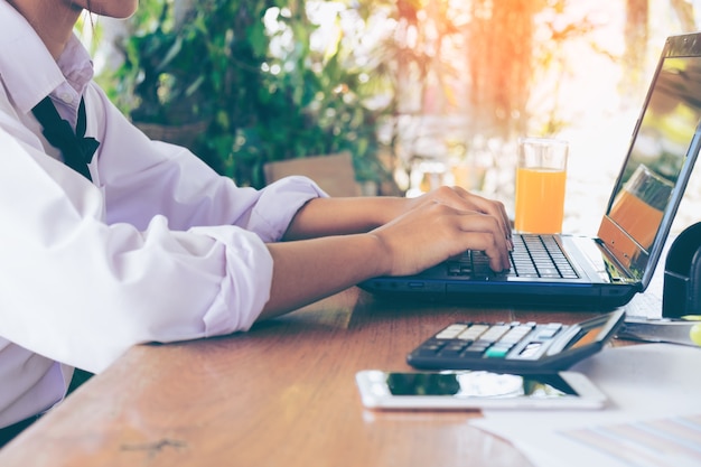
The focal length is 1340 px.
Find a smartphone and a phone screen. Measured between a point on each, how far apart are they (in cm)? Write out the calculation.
Smartphone: at (477, 390), depth ≈ 81.5 cm
Phone screen: at (478, 384), depth ≈ 82.4 cm
Offset across the image ≈ 0.3 cm
Depth offset = 82.4 - 81.5 = 0.9 cm
Straight-line distance = √(offset across the image² + depth offset²) = √(0.3² + 0.9²) = 0.9 cm
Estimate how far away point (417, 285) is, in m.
1.037
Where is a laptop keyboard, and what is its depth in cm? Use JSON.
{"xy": [521, 260], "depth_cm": 112.5}
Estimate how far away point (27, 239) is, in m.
0.888
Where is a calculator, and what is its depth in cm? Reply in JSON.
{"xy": [514, 345], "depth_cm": 87.4}
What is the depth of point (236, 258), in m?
0.921
